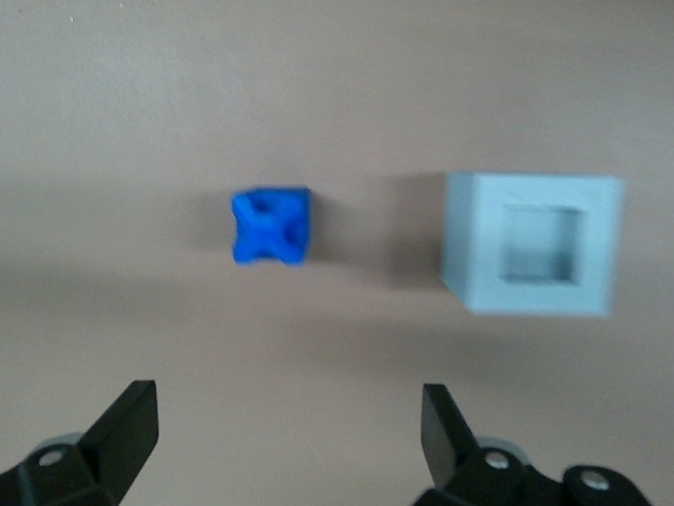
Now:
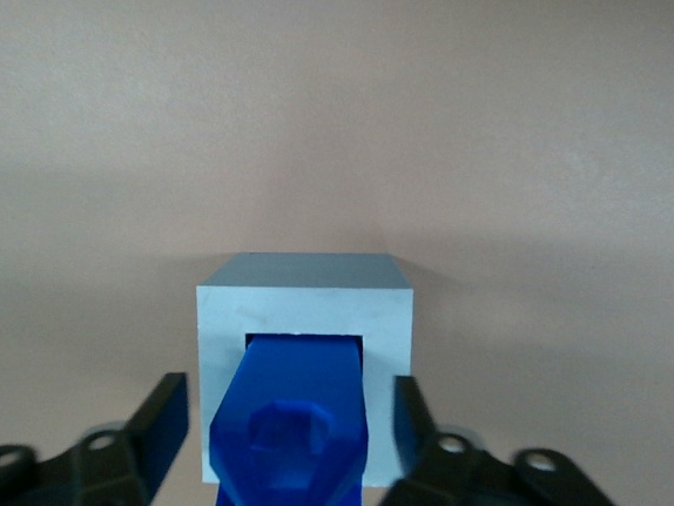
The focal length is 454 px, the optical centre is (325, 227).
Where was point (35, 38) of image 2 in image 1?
[299, 32]
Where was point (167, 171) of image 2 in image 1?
[394, 129]
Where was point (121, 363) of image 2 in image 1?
[353, 273]
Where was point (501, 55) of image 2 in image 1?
[639, 41]
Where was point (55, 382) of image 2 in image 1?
[302, 288]
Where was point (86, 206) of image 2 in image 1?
[332, 155]
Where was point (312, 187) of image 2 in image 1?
[500, 139]
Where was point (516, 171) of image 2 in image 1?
[647, 126]
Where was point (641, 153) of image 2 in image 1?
out of view
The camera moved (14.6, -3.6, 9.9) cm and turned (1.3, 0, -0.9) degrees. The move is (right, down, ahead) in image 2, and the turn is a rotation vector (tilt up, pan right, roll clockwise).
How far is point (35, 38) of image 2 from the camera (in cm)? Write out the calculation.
Same point in image 1: (299, 32)
Lens distortion: small
Corrected for the turn = (299, 32) rotated by (-1.3, 0, 0.9) degrees = (302, 44)
Parallax in x = 302 − 35 = 267 px
Pixels from centre = 302 − 325 = -23 px
Depth = (focal length × move right − pixels from centre × move ahead) / parallax = (454 × 14.6 − (-23) × 9.9) / 267 = (6628.4 − (-227.7)) / 267 = 6856.1 / 267 = 25.7 cm
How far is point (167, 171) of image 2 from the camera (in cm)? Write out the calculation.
Same point in image 1: (394, 129)
Lens distortion: small
Corrected for the turn = (394, 129) rotated by (-1.3, 0, 0.9) degrees = (395, 141)
Parallax in x = 395 − 167 = 228 px
Pixels from centre = 395 − 325 = 70 px
Depth = (focal length × move right − pixels from centre × move ahead) / parallax = (454 × 14.6 − 70 × 9.9) / 228 = (6628.4 − 693) / 228 = 5935.4 / 228 = 26.0 cm
